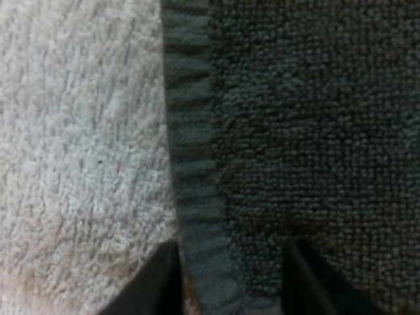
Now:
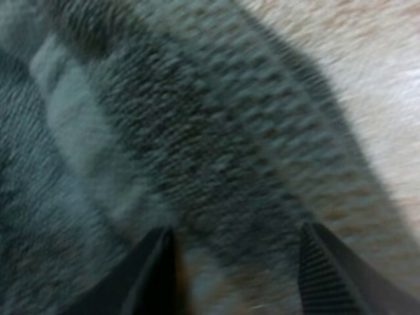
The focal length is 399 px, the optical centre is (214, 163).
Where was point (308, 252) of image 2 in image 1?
on the gripper
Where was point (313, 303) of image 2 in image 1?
on the gripper
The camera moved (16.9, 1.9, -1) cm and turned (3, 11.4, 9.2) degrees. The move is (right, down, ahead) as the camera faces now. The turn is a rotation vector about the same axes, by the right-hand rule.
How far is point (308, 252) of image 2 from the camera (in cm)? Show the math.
In image 1: it moves with the camera, so can't triangulate
Depth by eye ≈ 10.5 cm
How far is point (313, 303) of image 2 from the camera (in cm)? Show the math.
In image 1: it moves with the camera, so can't triangulate
Depth by eye ≈ 10.3 cm
